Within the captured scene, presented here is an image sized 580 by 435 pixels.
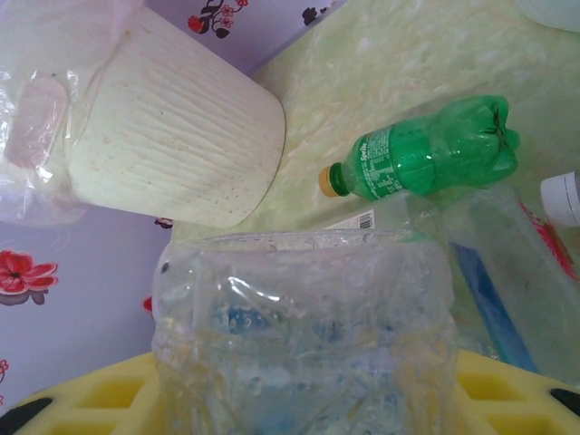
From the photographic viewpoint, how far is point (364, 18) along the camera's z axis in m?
0.411

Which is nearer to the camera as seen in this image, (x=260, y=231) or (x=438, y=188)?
(x=438, y=188)

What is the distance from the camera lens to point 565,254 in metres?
0.194

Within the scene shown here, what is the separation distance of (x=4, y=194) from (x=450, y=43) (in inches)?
17.53

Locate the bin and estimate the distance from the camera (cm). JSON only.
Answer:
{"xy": [172, 145], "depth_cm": 37.1}

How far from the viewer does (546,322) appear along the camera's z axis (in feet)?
0.562

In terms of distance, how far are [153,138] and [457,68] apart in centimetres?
29.2

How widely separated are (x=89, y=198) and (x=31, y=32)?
167 mm

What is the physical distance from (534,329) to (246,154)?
1.106 ft

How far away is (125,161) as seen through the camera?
13.97 inches

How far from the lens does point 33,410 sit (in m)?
0.061

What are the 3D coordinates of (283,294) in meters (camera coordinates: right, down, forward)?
(-0.002, 0.015, 0.069)

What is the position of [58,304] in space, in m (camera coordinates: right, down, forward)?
(-0.404, 0.149, 0.603)

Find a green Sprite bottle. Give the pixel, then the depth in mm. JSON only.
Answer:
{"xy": [426, 159], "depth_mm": 243}

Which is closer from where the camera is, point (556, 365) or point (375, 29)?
point (556, 365)

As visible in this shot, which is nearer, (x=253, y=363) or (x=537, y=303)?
(x=253, y=363)

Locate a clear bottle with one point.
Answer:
(299, 335)

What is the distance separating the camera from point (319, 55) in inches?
18.12

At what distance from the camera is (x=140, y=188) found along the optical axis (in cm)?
38.8

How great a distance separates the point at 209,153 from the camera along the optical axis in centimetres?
39.9
